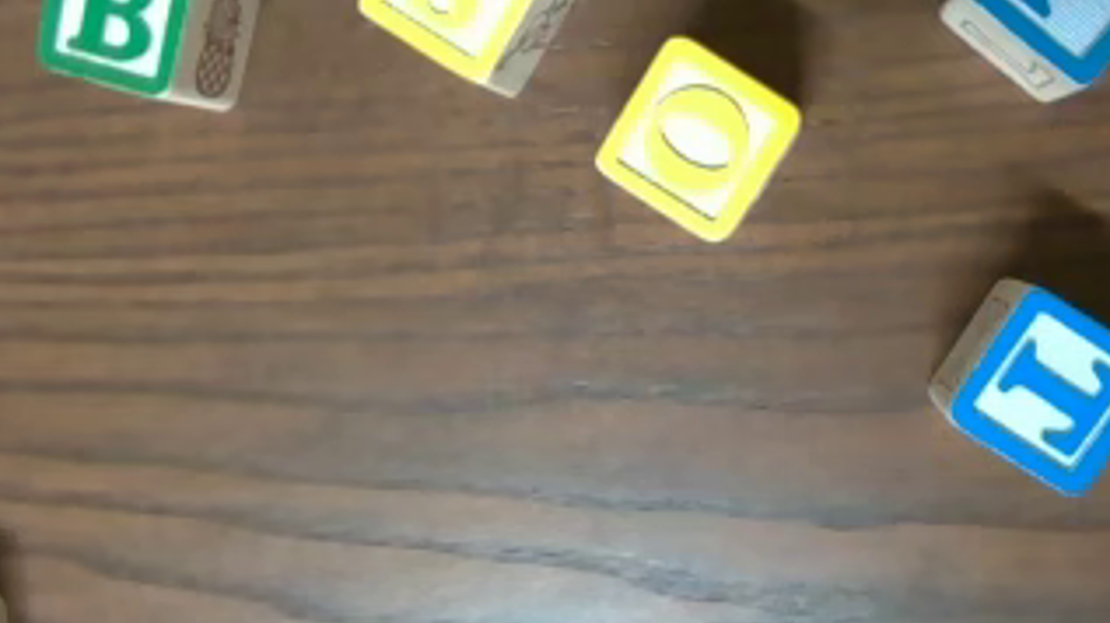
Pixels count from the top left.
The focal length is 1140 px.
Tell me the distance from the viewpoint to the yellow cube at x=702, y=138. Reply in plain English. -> The depth of the yellow cube at x=702, y=138 is 0.214 m.
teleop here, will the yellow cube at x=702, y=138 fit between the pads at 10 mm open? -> no
